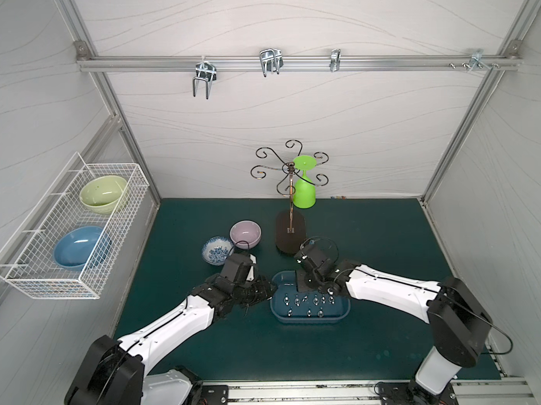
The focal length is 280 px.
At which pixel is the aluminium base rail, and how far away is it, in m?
(523, 395), 0.785 m
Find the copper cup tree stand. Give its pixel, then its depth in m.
(291, 227), 1.091 m
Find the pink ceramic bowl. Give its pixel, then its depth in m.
(244, 234), 1.070 m
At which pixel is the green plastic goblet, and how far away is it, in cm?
(304, 193), 94.9 cm
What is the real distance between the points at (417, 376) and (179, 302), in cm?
55.5
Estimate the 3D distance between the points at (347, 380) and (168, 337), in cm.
54.2
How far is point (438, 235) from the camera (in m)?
1.17
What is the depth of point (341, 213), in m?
1.25
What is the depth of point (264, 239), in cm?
105.7
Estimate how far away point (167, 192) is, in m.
1.24
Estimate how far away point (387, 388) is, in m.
0.77
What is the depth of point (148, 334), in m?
0.48
